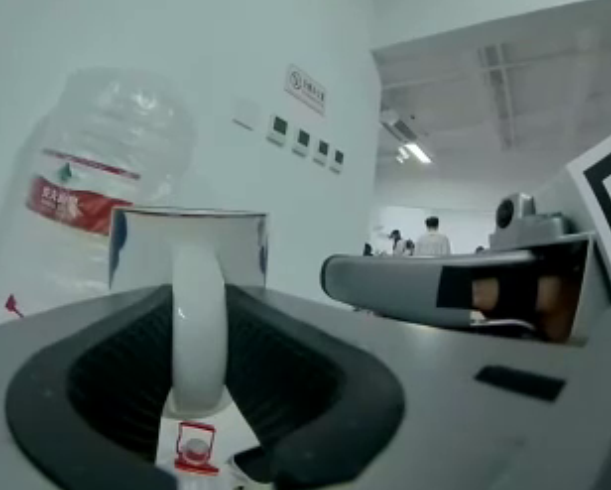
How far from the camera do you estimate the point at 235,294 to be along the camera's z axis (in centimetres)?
11.0

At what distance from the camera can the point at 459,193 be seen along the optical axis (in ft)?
18.111

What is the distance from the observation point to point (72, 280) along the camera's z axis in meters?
0.339

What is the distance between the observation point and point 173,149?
16.04 inches

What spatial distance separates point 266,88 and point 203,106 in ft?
0.875

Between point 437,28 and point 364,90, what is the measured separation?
0.481m

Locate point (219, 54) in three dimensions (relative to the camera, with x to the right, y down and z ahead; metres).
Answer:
(-0.212, -0.518, 0.688)

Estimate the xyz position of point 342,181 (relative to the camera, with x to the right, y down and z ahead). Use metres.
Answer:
(0.161, -0.261, 1.306)

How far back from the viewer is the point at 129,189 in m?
0.365

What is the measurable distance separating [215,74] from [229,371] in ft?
2.598

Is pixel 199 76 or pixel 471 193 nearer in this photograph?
pixel 199 76

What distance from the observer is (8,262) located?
0.330m

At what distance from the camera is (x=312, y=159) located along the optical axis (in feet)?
3.641

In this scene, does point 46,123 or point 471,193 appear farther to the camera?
point 471,193

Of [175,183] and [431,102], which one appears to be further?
[431,102]

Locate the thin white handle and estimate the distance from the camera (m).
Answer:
(199, 324), 0.103 m

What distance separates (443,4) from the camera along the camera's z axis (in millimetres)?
1217

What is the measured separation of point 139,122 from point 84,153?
9.4 centimetres
